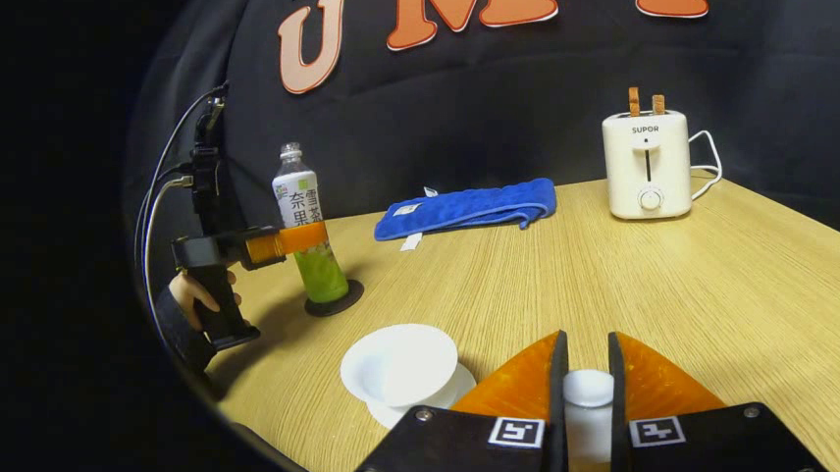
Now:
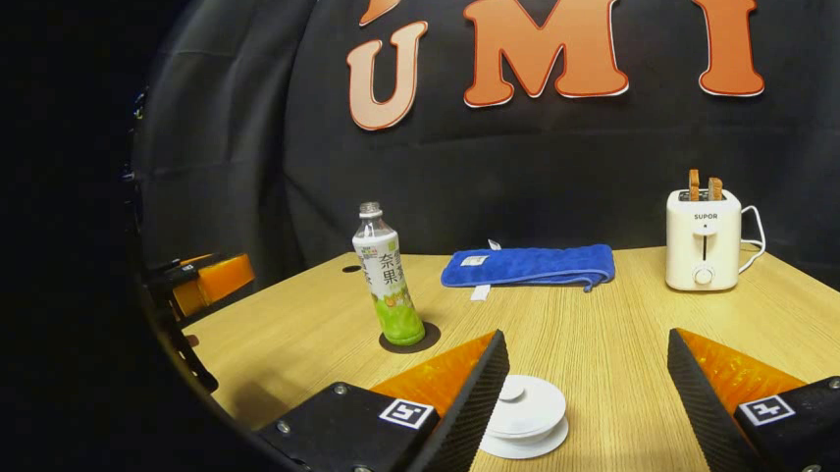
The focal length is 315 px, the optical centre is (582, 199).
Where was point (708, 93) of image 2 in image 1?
[647, 14]
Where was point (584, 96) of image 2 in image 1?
[510, 24]
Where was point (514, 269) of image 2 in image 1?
[446, 212]
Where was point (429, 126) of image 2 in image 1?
[355, 77]
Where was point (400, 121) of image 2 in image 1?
[327, 77]
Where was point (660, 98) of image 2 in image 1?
[595, 22]
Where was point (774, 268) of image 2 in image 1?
[735, 194]
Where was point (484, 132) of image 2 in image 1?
[409, 75]
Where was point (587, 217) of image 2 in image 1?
[523, 153]
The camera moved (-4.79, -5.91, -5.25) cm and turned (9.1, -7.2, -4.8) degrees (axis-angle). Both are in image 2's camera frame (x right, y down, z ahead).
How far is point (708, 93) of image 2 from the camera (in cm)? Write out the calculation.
Match in image 1: (647, 14)
Lens distortion: too large to triangulate
Depth ~ 65.1 cm
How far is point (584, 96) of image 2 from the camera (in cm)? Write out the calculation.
Match in image 1: (510, 24)
Lens distortion: too large to triangulate
Depth ~ 67.5 cm
